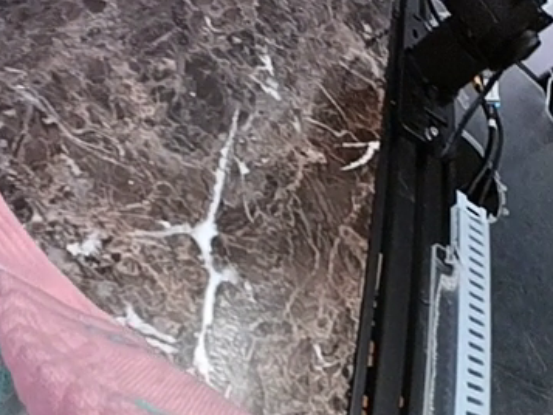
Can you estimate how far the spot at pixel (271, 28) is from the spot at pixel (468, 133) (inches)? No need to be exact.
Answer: Straight line: 9 inches.
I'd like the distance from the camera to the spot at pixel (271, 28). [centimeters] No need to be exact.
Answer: Around 42 centimeters.
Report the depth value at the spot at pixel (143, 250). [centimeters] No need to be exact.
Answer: The spot at pixel (143, 250) sits about 27 centimeters away.
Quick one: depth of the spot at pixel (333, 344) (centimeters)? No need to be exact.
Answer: Roughly 31 centimeters.
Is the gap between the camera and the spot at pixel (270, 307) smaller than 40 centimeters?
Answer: Yes
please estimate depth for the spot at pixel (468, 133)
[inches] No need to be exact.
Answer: I'd say 20 inches.
